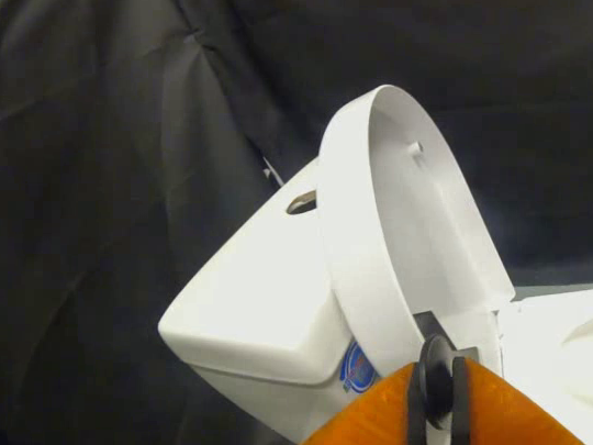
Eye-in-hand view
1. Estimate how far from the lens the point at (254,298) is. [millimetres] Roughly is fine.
~220 mm
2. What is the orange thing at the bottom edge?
It looks like the gripper's orange fingers, with black parts between them.
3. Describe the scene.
A white object with a rounded, open, lid-like part stands in front of dark, wrinkled fabric. Orange gripper fingers with black parts reach in from the bottom of the picture, and another white surface is visible at the lower right.
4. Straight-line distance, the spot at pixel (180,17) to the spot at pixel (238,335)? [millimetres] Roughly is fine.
~979 mm
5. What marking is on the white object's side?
There is a blue oval-shaped marking, partly hidden from view.
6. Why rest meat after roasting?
Resting lets the juices settle back through the meat, so less is lost when it is cut.
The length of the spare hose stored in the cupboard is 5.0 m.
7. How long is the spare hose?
The spare hose is 5.0 m long.
